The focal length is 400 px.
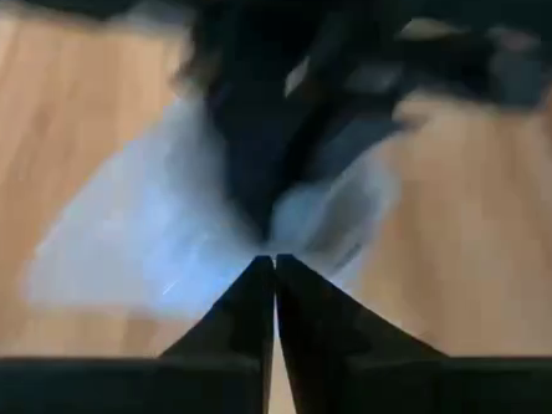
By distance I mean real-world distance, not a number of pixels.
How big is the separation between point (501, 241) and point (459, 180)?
4.9 centimetres

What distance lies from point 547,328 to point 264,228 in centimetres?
22.2

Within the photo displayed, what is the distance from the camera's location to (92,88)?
0.911 feet

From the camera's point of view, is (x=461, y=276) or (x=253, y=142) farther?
(x=461, y=276)

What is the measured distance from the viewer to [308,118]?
11.8cm

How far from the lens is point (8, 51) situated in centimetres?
27.4

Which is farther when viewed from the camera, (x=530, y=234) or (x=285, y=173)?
(x=530, y=234)

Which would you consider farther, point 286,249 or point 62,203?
point 62,203

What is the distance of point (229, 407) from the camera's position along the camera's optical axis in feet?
0.113

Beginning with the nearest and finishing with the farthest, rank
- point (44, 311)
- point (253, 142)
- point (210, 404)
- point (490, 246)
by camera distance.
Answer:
1. point (210, 404)
2. point (253, 142)
3. point (44, 311)
4. point (490, 246)

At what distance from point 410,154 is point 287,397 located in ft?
0.610

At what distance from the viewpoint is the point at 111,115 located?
269mm

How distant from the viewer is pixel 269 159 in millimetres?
122

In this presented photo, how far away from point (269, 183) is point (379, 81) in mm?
43

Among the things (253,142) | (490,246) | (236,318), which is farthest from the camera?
(490,246)

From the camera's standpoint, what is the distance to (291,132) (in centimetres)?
11.8

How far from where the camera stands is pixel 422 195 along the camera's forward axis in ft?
0.931

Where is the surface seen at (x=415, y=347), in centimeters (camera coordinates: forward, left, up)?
(6.2, -2.1, -2.1)

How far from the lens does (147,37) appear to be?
11.94 inches

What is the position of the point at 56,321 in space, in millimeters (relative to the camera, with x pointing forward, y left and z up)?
(198, 114, -59)

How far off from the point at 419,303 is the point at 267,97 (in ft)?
0.590

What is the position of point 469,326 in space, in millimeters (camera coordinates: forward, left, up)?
(246, -113, -70)

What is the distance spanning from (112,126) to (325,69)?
198mm
